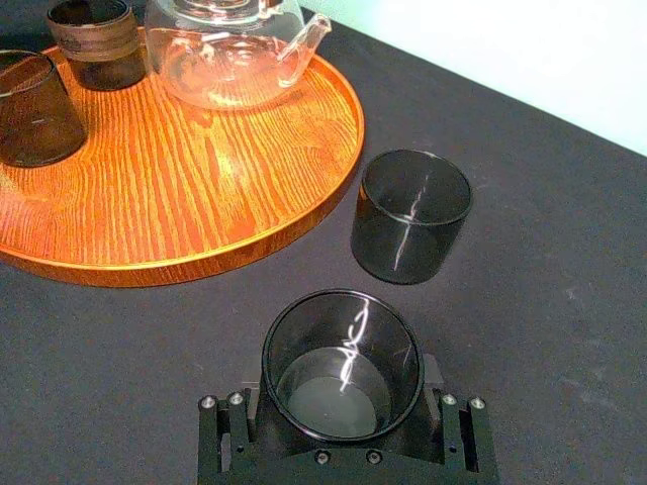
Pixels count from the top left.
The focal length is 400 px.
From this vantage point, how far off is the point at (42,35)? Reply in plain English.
The point at (42,35) sits about 44.3 centimeters away.
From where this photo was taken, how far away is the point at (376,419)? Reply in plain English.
Close to 18.6 centimeters.
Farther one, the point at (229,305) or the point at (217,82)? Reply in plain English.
I'd go with the point at (217,82).
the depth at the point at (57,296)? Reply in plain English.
Looks like 23.5 centimeters.
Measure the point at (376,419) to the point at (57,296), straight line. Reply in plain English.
19.7 centimeters
